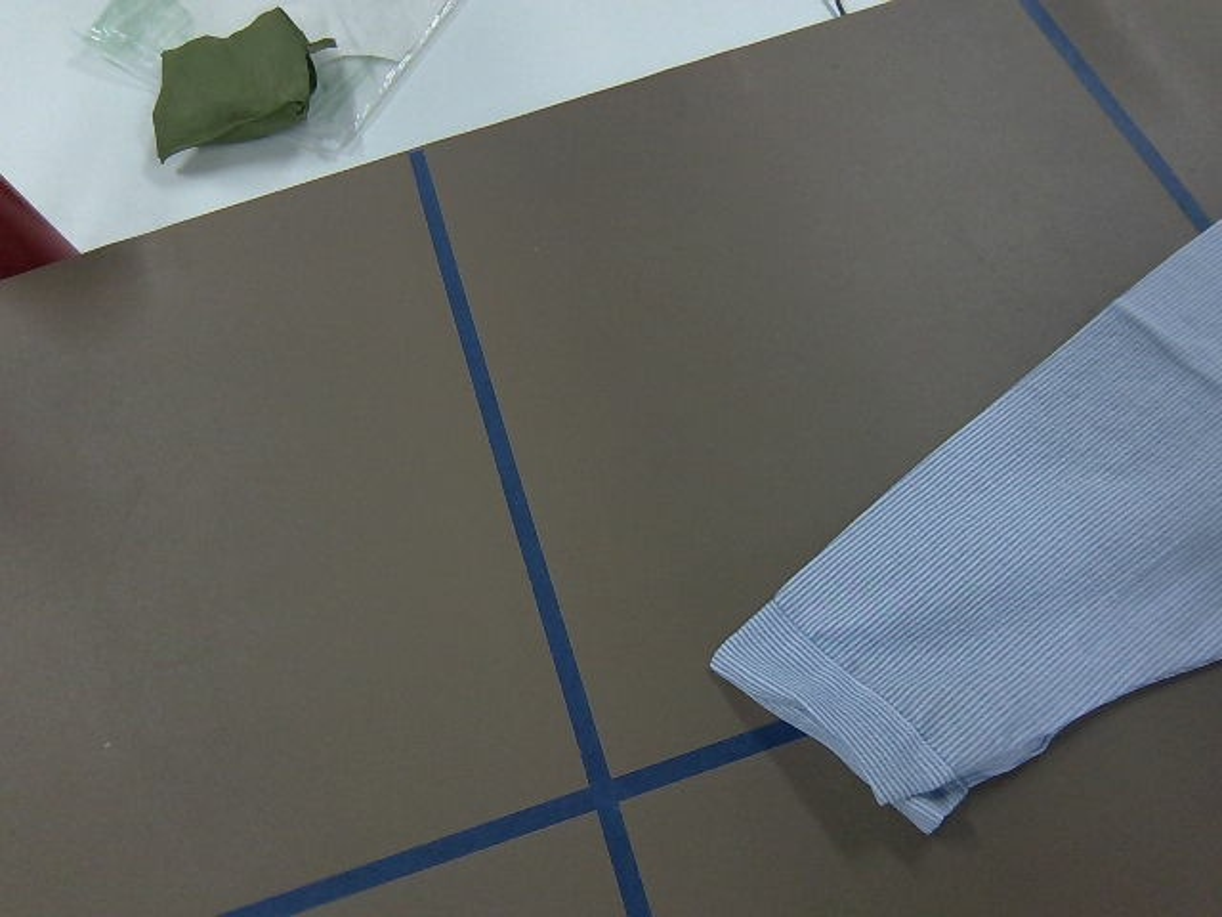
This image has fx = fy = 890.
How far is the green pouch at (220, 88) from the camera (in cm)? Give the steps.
Real size ~ 13.1 cm
Edges: (153, 111), (312, 58)
Apparent size = sqrt((312 - 153)**2 + (111 - 58)**2) = 168 px
Distance from the camera = focal length * real size / apparent size = 890 * 13.1 / 168 = 69.4 cm
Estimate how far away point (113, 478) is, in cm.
48.1
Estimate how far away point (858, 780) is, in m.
0.386
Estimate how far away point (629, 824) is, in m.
0.387
